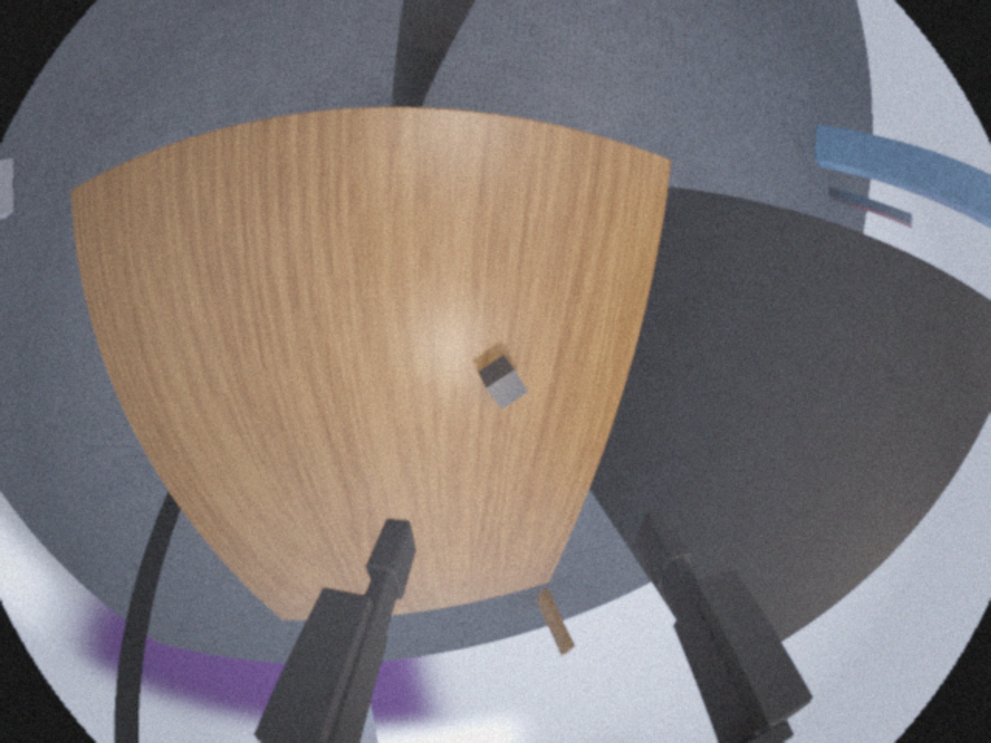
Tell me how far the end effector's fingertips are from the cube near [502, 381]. The cube near [502, 381] is 26 centimetres away.
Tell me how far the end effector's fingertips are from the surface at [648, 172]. The surface at [648, 172] is 41 centimetres away.
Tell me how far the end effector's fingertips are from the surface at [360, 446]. The surface at [360, 446] is 35 centimetres away.
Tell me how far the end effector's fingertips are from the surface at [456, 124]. The surface at [456, 124] is 33 centimetres away.
